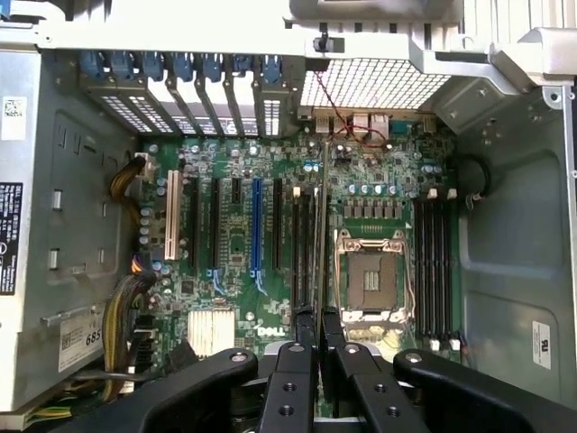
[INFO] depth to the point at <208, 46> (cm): 21.0
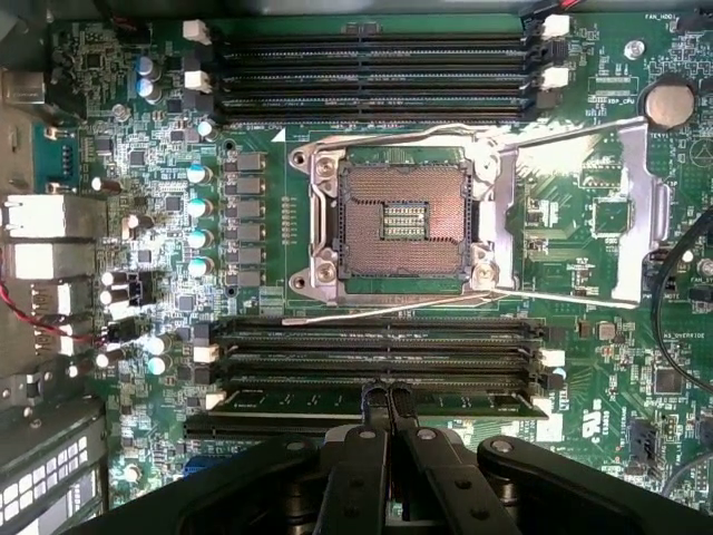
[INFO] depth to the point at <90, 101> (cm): 19.9
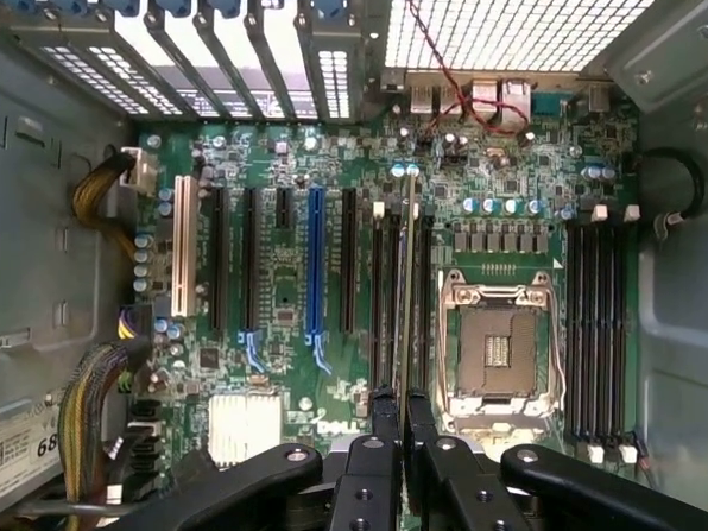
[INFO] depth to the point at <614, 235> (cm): 29.2
